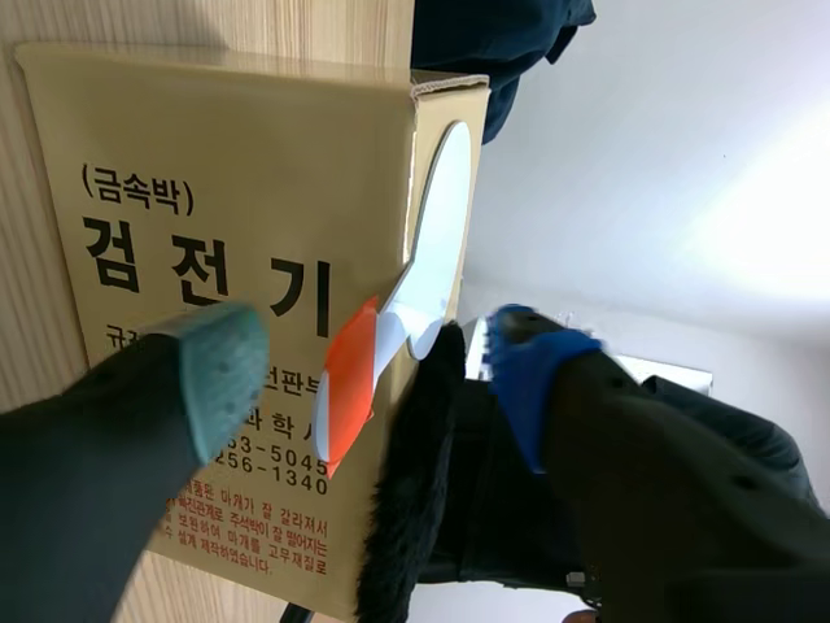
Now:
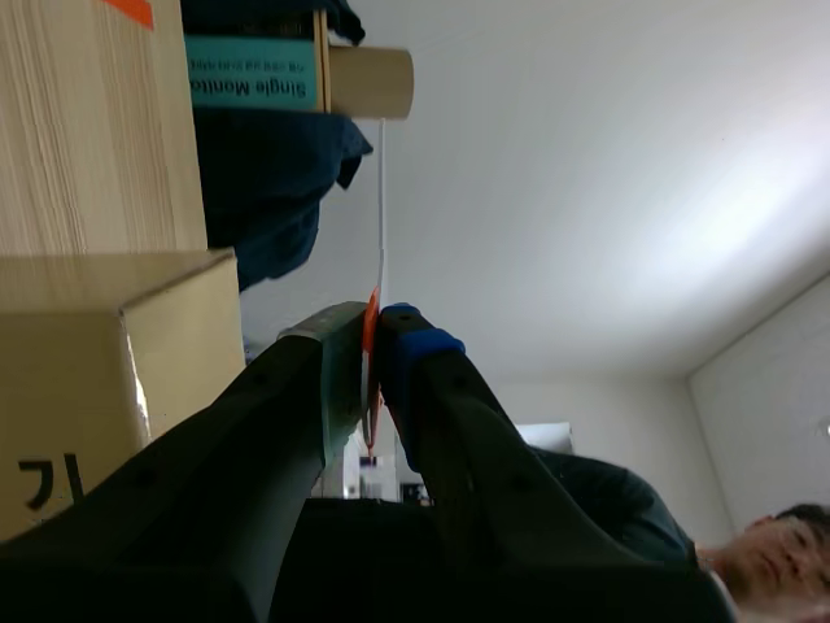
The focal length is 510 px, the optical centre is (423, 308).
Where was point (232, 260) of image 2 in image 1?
[486, 88]
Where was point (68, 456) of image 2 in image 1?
[321, 263]
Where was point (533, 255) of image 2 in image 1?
[729, 183]
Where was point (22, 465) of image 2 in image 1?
[274, 262]
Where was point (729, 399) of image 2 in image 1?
out of view
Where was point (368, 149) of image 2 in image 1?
[588, 20]
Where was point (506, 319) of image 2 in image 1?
[671, 251]
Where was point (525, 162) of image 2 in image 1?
[760, 67]
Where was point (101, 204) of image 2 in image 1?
[329, 23]
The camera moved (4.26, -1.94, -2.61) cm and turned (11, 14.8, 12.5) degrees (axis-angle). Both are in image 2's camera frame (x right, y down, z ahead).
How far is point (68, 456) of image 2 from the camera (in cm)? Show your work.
Match in image 1: (321, 263)
Lens distortion: small
With the camera's turn undone = (321, 263) rotated by (-11, -14.8, -12.5) degrees = (176, 402)
Disparity in x = 176 - 68 = 108 px
Pixels from centre = 176 - 423 = -247 px
Depth = (focal length * move right - pixels from centre * move ahead) / disparity = (510 * 4.26 - (-247) * (-2.61)) / 108 = (2172.6 - 644.67) / 108 = 1527.93 / 108 = 14.1 cm
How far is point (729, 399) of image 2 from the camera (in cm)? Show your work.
Match in image 1: out of view, so can't triangulate
Estimated depth: about 216.9 cm
